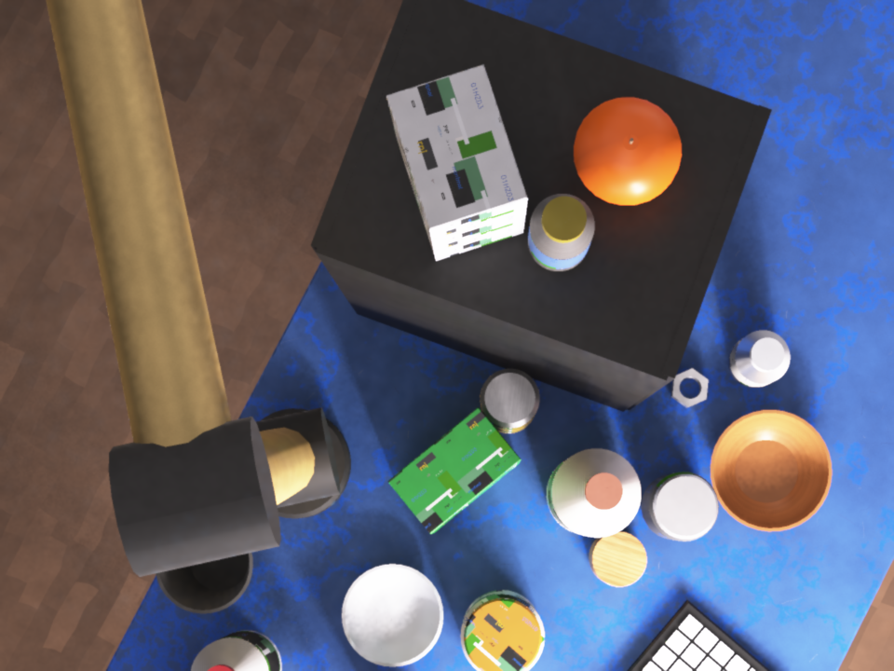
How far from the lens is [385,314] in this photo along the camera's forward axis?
1826 millimetres

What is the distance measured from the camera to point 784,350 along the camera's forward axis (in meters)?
1.861

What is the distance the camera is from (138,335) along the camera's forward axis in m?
1.217

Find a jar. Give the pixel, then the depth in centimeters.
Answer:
(680, 506), 180.6 centimeters

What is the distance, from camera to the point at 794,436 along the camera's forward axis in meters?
1.919

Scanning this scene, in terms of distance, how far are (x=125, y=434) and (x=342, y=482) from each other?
0.922 meters

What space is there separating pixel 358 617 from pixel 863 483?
49.5cm

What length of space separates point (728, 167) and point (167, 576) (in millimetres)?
679

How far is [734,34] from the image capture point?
1.967m

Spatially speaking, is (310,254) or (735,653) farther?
(310,254)

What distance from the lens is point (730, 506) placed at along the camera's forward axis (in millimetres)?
1902

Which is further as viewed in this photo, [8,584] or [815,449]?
[8,584]

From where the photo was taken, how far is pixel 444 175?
1.315 metres

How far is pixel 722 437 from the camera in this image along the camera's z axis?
6.228ft

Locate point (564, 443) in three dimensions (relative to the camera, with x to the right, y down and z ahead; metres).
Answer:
(0.112, 0.102, 1.937)

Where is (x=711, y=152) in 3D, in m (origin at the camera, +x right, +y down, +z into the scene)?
(0.193, -0.133, 1.481)

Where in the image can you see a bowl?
(771, 471)

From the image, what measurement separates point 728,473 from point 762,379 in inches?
4.32

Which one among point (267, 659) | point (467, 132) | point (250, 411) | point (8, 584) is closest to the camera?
point (467, 132)
